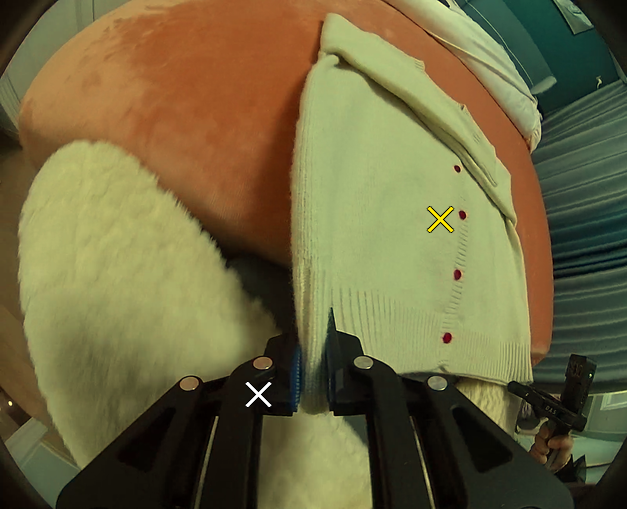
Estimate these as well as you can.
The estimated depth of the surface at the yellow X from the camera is 233 mm.
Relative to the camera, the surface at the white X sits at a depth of 67 mm.
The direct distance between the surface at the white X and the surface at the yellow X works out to 243 mm.
